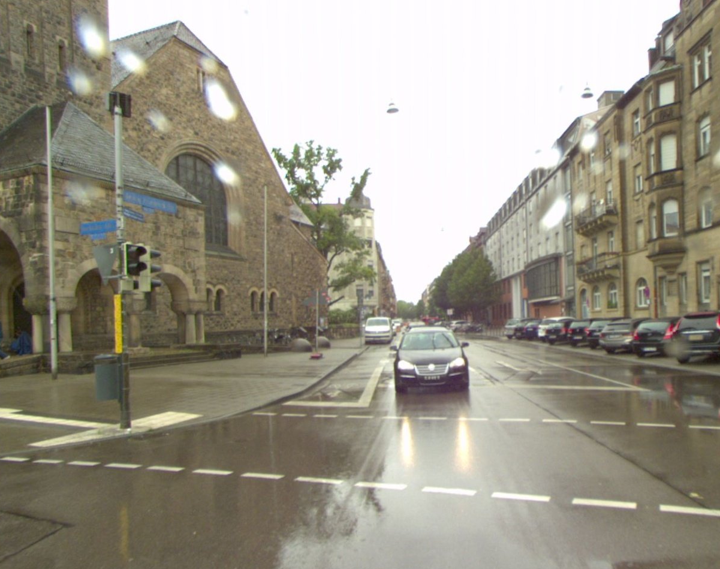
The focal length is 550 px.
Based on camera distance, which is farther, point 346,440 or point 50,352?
point 50,352

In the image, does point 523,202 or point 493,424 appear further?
point 523,202

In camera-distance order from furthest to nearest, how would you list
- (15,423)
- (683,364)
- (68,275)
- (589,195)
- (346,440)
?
(589,195)
(68,275)
(683,364)
(15,423)
(346,440)

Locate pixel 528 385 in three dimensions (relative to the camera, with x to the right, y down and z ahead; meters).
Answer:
(4.35, 2.57, 13.19)

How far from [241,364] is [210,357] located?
6.43 ft

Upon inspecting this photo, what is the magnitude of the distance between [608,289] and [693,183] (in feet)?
41.0

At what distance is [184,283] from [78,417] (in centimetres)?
1284

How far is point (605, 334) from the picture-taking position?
71.9ft

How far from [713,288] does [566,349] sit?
302 inches

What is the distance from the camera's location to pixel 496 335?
160 feet

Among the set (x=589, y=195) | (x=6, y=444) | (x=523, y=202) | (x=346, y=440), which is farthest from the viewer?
(x=523, y=202)

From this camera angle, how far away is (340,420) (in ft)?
33.3

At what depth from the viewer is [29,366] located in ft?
61.4

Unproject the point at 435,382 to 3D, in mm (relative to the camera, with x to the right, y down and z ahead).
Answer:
(1846, 2268, 12314)

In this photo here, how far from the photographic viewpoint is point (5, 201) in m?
20.3

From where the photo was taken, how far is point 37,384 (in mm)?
16943

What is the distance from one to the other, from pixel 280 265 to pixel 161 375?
23.3 metres

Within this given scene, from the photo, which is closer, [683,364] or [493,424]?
[493,424]

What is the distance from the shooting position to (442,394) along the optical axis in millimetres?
12441

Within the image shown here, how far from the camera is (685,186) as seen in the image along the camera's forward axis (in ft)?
89.8

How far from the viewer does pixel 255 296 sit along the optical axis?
39.5 m

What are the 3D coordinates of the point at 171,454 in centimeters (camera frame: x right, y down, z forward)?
(-265, 250, 824)

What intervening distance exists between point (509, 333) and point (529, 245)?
25.1m
